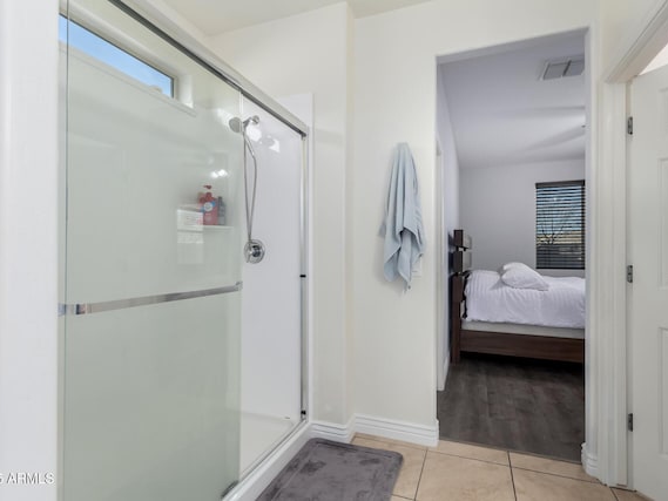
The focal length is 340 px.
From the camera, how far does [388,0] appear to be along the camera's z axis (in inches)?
77.5

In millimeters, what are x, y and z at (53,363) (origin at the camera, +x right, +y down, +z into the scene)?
(-342, 138, 434)

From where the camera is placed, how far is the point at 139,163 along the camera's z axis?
1.15 m

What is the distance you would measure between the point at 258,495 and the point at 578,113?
4.40 meters

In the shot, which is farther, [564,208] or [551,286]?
[564,208]

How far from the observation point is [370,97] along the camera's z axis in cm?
209

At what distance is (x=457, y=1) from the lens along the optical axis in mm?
1913

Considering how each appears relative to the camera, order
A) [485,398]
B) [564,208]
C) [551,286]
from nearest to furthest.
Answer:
[485,398]
[551,286]
[564,208]

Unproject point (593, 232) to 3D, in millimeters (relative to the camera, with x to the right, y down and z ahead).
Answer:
(1284, -87, 1656)

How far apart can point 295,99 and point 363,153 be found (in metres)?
0.52

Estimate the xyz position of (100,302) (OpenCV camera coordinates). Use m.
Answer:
(-0.69, 0.15, 1.05)

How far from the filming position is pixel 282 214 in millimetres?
2069

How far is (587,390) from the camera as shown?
67.1 inches

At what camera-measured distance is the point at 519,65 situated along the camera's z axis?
2689 mm

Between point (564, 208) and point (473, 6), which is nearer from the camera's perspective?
point (473, 6)

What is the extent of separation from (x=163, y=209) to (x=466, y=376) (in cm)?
281

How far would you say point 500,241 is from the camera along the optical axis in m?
5.73

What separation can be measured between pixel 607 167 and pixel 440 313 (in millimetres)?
1441

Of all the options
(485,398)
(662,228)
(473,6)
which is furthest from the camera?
(485,398)

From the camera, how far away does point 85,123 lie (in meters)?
1.00

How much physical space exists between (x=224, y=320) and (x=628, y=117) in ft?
6.72

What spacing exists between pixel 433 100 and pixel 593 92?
2.54 feet

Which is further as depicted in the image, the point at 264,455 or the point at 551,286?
the point at 551,286
